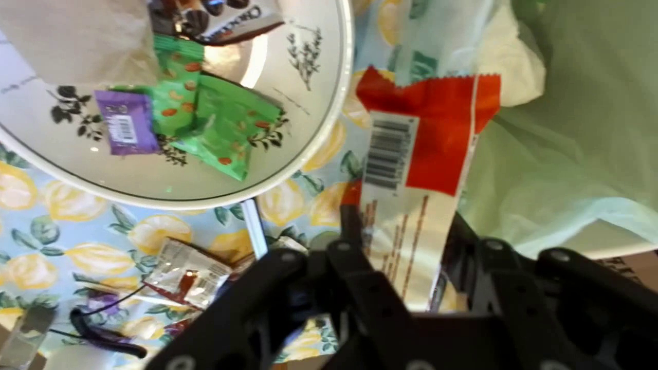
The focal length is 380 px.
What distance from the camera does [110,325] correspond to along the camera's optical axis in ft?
2.089

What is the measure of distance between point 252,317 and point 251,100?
32.3cm

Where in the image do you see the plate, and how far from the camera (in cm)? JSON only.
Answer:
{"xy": [62, 159], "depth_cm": 36.8}

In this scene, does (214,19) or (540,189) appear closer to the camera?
(540,189)

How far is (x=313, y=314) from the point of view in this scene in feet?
0.396

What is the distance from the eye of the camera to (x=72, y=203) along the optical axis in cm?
47.7

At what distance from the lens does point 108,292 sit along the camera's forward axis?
0.584 m

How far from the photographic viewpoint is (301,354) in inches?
28.69

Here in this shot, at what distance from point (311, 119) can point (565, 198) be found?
223 mm

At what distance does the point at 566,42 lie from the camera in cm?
32.5

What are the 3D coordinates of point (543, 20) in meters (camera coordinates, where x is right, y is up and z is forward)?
(0.192, 0.149, 0.340)

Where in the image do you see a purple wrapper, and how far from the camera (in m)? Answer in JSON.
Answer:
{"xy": [123, 123], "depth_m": 0.369}

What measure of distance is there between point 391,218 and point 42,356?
82.3 cm

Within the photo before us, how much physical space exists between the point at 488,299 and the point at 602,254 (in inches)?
7.91

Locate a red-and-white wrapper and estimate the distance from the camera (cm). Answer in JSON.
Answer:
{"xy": [442, 134], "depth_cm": 13.6}

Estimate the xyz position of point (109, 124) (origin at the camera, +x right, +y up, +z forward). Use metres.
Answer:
(-0.216, 0.060, 0.369)

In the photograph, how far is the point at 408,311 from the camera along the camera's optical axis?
3.51 inches

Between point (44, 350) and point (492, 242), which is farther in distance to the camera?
point (44, 350)

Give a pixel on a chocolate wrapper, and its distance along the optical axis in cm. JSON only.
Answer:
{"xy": [247, 20], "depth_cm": 33.0}

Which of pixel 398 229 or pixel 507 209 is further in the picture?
pixel 507 209

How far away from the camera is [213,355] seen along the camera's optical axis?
0.266 feet
